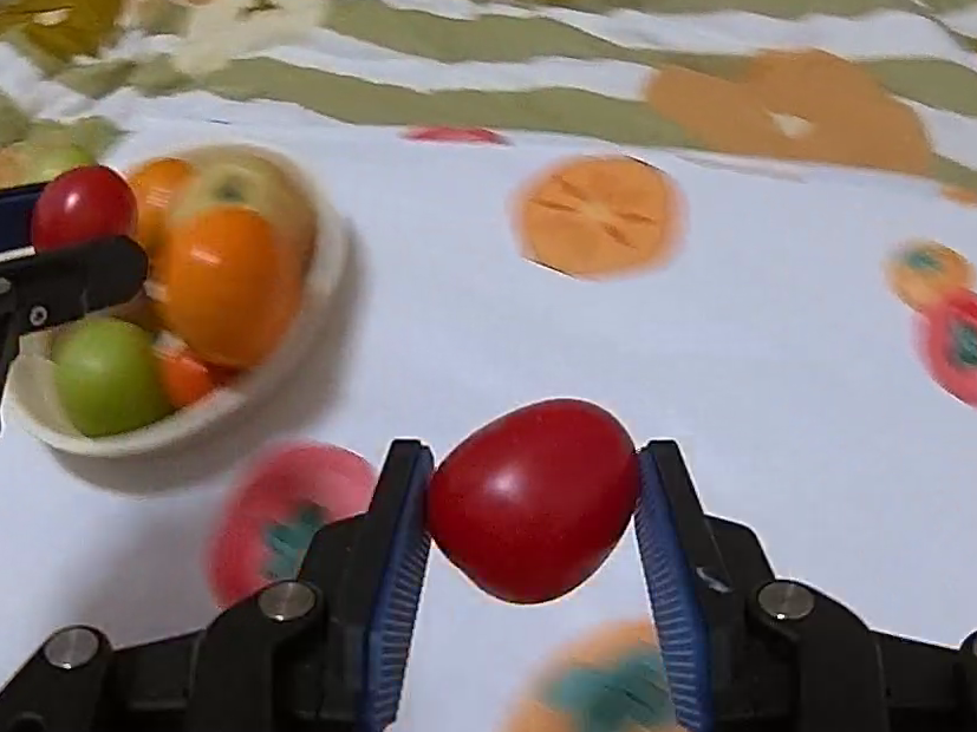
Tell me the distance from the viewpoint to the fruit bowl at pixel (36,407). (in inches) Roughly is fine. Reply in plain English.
The fruit bowl at pixel (36,407) sits 11 in from the camera.

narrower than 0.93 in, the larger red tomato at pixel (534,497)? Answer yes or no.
no

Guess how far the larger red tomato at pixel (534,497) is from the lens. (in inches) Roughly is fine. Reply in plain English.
Along the camera's viewing axis, the larger red tomato at pixel (534,497) is 4 in out.

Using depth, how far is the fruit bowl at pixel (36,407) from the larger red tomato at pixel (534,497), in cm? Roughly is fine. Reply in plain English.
The distance from the fruit bowl at pixel (36,407) to the larger red tomato at pixel (534,497) is 30 cm.

